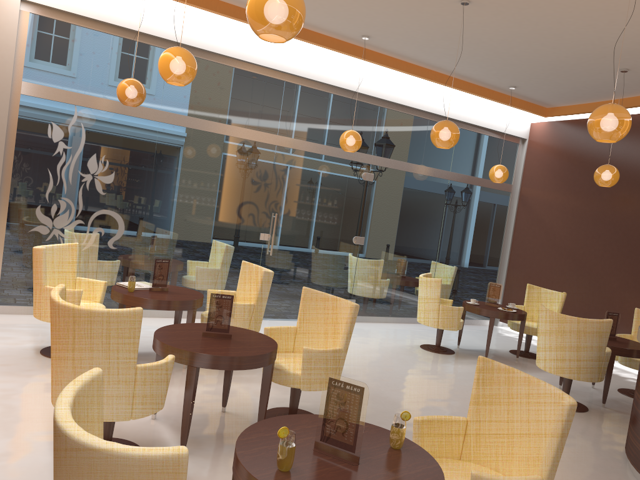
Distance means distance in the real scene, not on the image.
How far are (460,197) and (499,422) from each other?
7.06m

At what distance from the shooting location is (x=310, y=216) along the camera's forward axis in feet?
26.9

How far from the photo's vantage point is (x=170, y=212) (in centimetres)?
716

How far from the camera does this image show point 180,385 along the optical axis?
4.85 m

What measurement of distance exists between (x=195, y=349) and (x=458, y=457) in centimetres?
173

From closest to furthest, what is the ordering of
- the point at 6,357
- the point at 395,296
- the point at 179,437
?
the point at 179,437
the point at 6,357
the point at 395,296

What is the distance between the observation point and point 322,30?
23.6ft

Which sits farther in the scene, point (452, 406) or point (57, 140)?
point (57, 140)

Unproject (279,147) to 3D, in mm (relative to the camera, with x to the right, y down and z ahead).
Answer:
(-568, -1309, 7816)

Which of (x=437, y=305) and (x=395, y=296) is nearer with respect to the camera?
(x=437, y=305)

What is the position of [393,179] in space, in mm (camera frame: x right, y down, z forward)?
(1174, -974, 8862)

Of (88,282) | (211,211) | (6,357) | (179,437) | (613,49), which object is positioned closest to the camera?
(179,437)

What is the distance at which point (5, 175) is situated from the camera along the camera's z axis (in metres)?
6.19

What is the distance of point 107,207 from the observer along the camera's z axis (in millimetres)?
6775

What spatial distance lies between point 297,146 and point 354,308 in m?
4.24

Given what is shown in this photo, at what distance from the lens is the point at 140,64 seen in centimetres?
678

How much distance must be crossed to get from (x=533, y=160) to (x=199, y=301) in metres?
7.16

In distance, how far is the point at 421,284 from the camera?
7.53 metres

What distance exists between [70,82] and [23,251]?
2.02m

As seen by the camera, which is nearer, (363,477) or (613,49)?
(363,477)

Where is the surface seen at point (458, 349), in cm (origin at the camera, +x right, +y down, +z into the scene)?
(197, 156, 787)

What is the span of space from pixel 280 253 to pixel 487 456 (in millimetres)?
5369

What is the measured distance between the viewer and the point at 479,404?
2.99 metres
